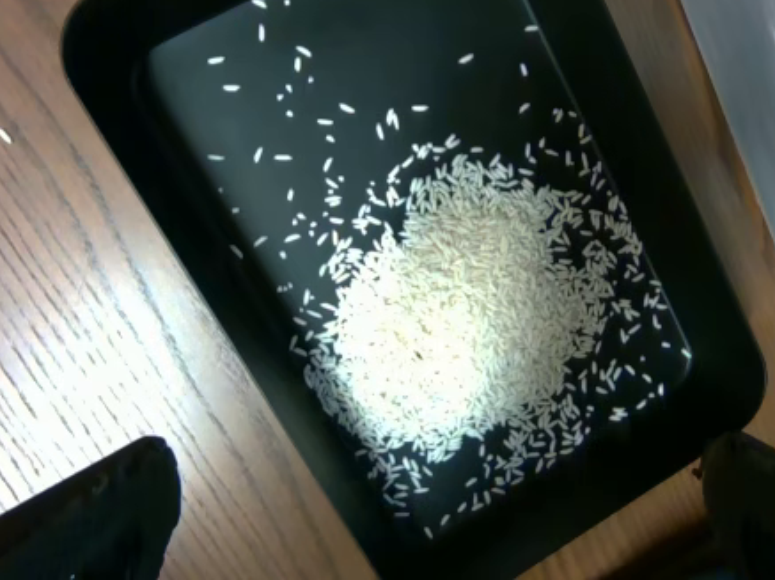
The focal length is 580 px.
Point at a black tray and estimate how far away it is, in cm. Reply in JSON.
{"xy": [139, 48], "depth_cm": 22.1}
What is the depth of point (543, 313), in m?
0.267
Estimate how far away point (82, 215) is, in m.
0.231
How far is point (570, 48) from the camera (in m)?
0.250
